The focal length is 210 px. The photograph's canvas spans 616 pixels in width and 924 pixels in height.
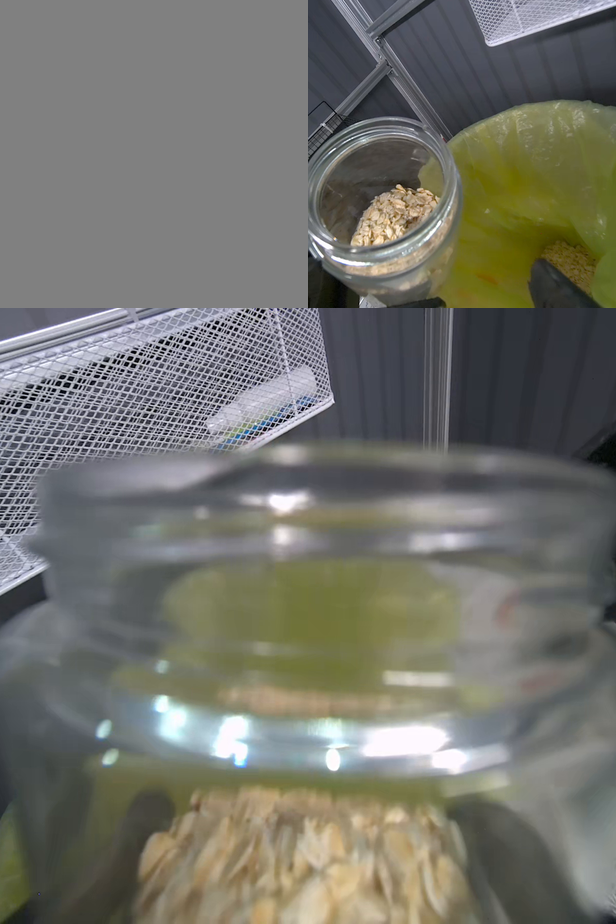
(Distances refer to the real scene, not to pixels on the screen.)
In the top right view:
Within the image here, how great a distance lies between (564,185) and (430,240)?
0.259 meters

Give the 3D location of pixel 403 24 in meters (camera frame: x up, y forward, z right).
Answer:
(0.317, 0.541, -0.156)

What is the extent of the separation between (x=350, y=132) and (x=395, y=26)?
550 mm

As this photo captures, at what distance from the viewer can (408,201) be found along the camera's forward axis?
149 mm

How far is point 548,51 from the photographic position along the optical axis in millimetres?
428

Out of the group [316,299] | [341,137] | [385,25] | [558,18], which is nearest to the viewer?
[316,299]

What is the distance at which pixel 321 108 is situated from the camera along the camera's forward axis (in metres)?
0.524

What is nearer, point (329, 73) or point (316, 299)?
point (316, 299)

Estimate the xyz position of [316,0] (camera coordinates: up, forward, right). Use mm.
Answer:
(374, 498, -378)

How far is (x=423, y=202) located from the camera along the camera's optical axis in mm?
149

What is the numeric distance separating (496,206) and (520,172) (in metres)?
0.066

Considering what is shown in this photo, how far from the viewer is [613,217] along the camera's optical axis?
0.896ft

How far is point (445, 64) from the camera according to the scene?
22.61 inches

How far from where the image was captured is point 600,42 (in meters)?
0.381

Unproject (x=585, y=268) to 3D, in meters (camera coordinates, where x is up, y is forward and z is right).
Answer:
(-0.159, 0.359, 0.178)

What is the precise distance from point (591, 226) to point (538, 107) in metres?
0.158

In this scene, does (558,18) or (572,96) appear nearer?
(558,18)

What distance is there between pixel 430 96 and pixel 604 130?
1.805 ft

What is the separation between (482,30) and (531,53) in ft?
0.550

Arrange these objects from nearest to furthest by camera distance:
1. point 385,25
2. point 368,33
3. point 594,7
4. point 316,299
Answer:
point 316,299 < point 594,7 < point 385,25 < point 368,33

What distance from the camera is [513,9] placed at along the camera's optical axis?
0.899 ft

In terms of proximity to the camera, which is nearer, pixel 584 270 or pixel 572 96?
pixel 584 270

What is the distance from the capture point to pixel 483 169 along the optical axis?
336 millimetres
